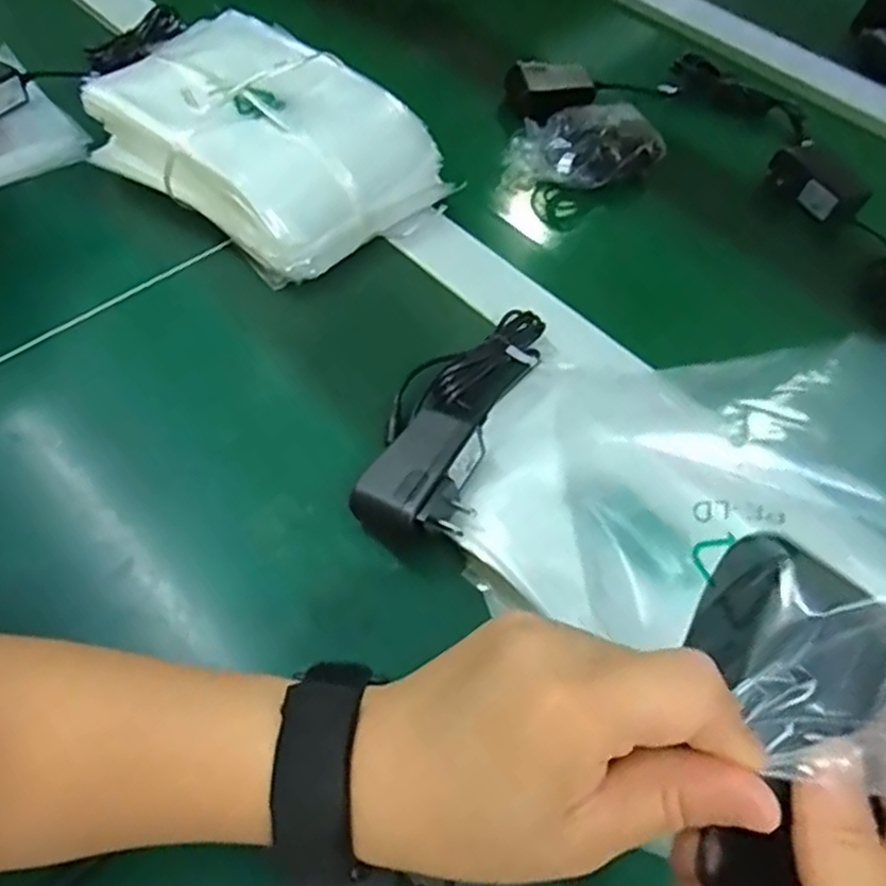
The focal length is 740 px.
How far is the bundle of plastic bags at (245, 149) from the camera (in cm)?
53.3
